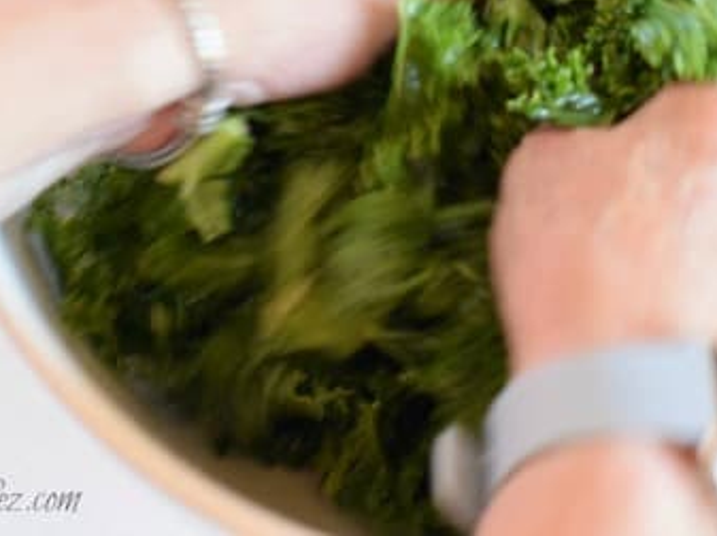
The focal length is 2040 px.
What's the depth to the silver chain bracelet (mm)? 519
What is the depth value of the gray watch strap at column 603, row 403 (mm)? 485
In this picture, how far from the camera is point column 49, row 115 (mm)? 503
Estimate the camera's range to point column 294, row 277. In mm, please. 541
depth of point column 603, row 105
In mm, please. 541
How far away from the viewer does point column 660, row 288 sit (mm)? 513
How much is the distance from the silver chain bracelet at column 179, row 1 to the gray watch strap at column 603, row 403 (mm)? 147
